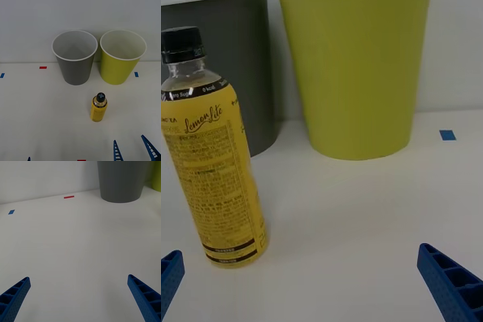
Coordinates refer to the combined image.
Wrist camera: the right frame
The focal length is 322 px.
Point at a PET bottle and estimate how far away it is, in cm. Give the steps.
Pixel: (210, 162)
Endpoints: (179, 28), (233, 265)
Size in pixels = √((233 − 179)² + (265 − 28)²) = 243 px
Real size ≈ 20.1 cm
Depth = focal length × real size / size in pixels = 322 × 20.1 / 243 = 26.6 cm
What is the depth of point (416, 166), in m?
0.420
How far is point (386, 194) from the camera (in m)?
0.371
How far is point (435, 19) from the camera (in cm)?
50.5
